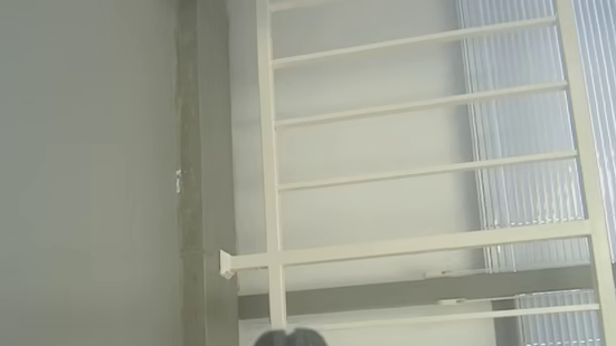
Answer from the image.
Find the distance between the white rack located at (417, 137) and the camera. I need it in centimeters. The z-distance from the camera to the white rack located at (417, 137) is 136.2 cm.
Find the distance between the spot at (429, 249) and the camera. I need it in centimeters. The z-distance from the camera to the spot at (429, 249) is 123.9 cm.
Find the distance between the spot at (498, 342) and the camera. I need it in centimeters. The z-distance from the camera to the spot at (498, 342) is 116.5 cm.
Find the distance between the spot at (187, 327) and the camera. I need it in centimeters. The z-distance from the camera to the spot at (187, 327) is 125.8 cm.
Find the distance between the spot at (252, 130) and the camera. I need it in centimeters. The z-distance from the camera to the spot at (252, 130) is 147.9 cm.
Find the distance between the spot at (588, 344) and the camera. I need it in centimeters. The z-distance from the camera to the spot at (588, 344) is 112.4 cm.
